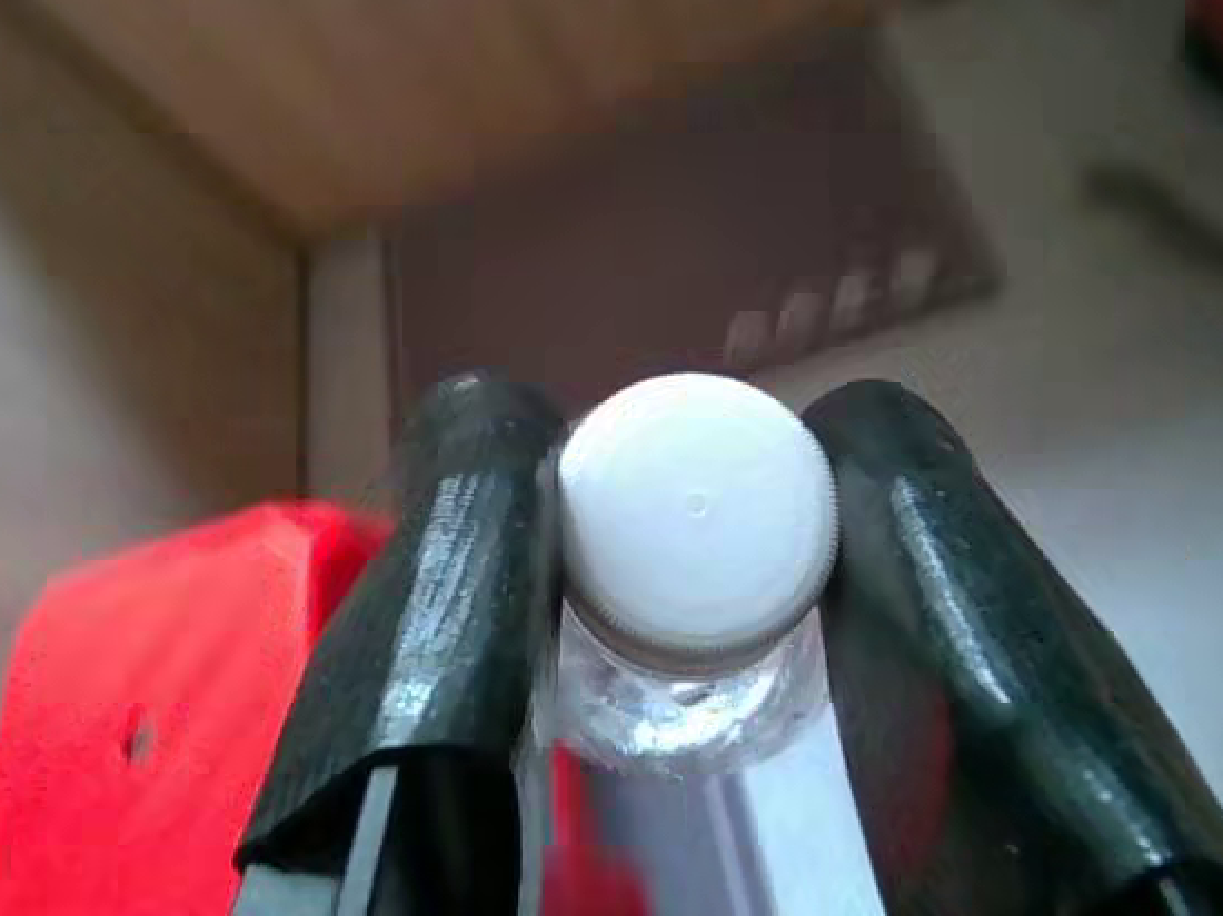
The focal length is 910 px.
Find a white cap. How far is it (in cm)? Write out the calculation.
Pixel: (697, 483)
Endpoints: (689, 373), (708, 671)
Size in pixels = √((708 - 689)² + (671 - 373)²) = 299 px
True size ≈ 2.7 cm
Depth = focal length × true size / size in pixels = 910 × 2.7 / 299 = 8.2 cm
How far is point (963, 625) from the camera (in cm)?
6.1
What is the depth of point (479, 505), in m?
0.070
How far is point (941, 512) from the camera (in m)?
0.068
